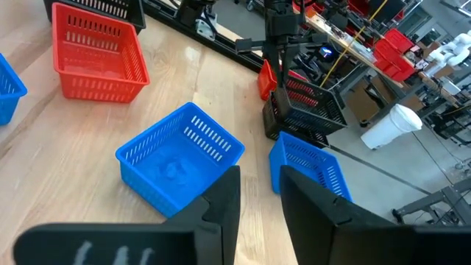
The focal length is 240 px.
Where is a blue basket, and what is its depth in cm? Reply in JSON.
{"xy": [175, 158], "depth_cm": 35.3}
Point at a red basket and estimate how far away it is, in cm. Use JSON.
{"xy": [98, 59], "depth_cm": 39.3}
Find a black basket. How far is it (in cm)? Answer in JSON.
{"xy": [307, 104], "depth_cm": 59.4}
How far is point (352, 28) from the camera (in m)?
3.237
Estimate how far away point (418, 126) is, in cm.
265.0
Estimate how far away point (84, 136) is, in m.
0.300
